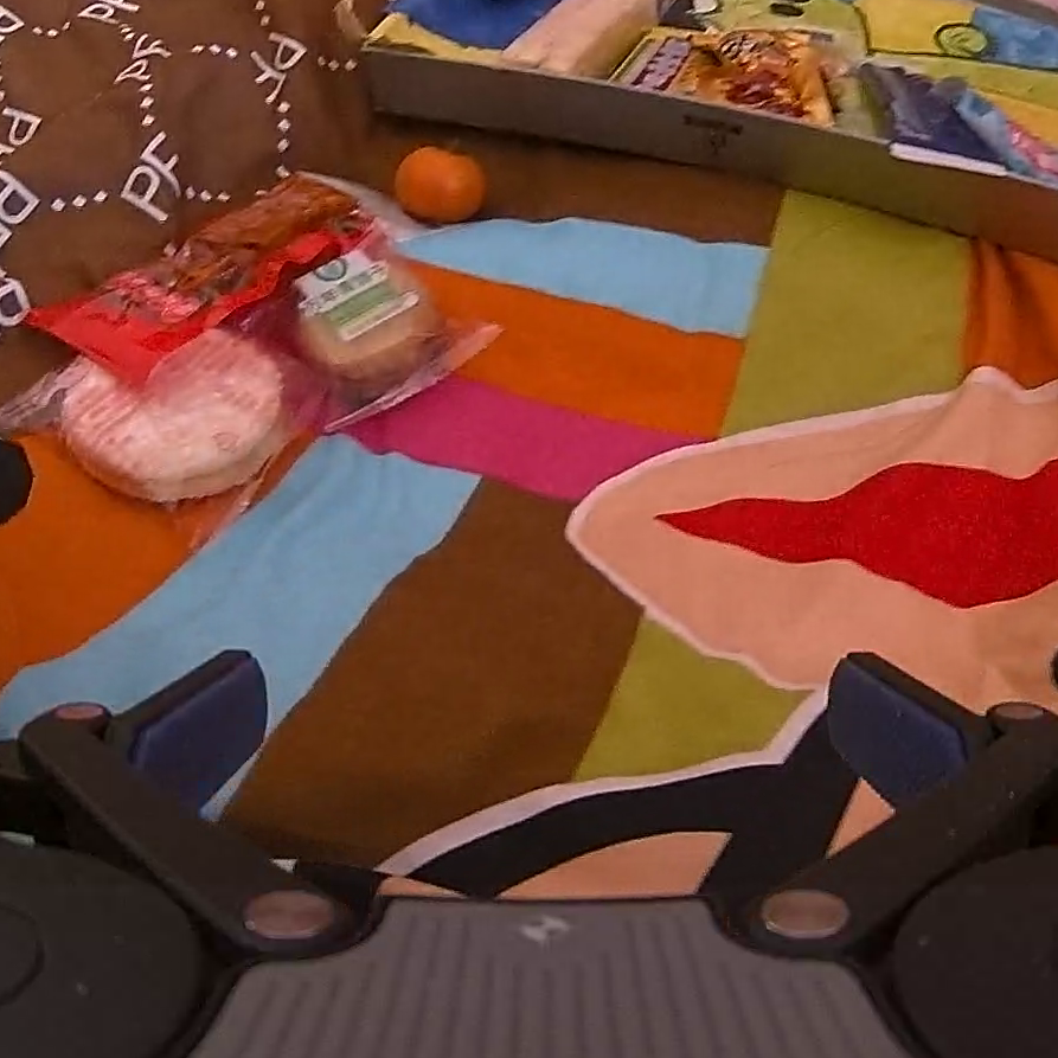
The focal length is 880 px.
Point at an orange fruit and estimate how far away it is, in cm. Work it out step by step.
Position in the image: (436, 183)
Endpoints: (396, 174), (484, 199)
Apparent span = √((484 - 396)² + (199 - 174)²) = 91 px
True span ≈ 3.8 cm
Distance from the camera = focal length × true span / apparent span = 880 × 3.8 / 91 = 36.7 cm
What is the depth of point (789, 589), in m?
0.23
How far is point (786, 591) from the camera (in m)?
0.23
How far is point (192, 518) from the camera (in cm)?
23.9
